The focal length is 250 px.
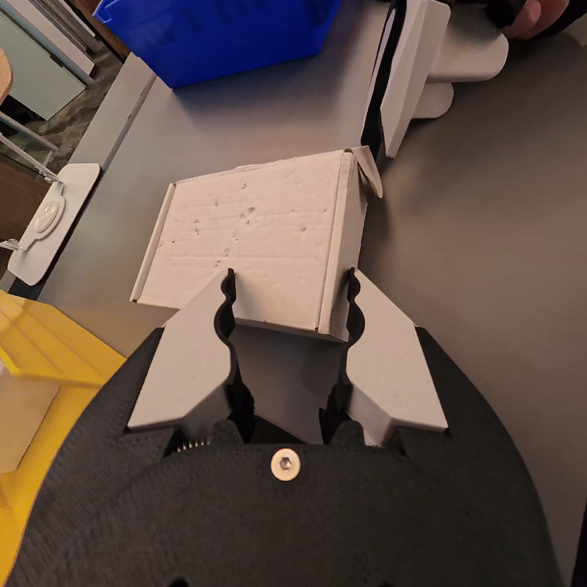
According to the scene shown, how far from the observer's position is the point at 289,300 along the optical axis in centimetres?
13.2

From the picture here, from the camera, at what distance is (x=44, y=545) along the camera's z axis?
4.3cm

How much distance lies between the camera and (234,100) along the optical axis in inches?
12.02

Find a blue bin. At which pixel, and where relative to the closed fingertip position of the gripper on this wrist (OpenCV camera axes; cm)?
(222, 38), offset (-7.9, -27.4, 12.6)

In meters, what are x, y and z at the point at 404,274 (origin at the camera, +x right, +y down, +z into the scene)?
(0.073, -0.013, 0.162)

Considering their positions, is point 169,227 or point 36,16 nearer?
point 169,227

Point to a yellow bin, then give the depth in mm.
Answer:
[47,349], 180 mm

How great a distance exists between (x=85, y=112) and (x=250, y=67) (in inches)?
153.01

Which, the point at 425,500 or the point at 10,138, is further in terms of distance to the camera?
the point at 10,138

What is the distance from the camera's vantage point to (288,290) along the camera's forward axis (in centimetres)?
13.4

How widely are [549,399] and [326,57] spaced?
340 mm

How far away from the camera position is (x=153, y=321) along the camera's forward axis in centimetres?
25.0

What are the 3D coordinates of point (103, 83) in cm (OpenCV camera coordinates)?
(-219.2, -241.8, 283.7)

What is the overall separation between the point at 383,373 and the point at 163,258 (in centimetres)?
17.4

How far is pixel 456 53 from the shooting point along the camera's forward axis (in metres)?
0.131

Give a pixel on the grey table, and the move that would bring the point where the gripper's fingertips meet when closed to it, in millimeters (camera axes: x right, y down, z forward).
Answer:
(476, 286), offset (107, 10, -9)

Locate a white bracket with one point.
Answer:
(50, 219)

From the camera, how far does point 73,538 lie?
0.043 m

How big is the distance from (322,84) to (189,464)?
0.319 m

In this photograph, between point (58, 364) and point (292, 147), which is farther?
point (292, 147)

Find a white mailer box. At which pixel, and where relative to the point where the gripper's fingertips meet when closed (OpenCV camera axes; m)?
(254, 235), offset (-0.024, -0.022, 0.000)

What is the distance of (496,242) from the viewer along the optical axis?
14.6 centimetres
